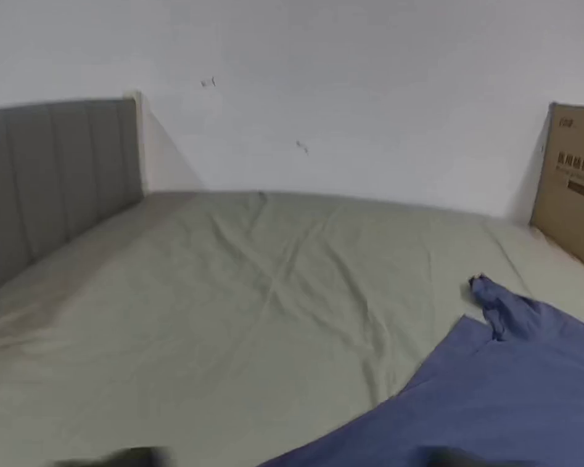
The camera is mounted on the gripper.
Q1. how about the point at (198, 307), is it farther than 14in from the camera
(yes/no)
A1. yes

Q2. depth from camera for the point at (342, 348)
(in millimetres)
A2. 435

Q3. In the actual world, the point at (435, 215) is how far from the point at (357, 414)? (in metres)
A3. 0.941

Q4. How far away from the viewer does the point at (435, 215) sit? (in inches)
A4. 44.6

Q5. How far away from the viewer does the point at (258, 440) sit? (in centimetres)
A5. 29.4

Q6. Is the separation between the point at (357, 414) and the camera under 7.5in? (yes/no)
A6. no

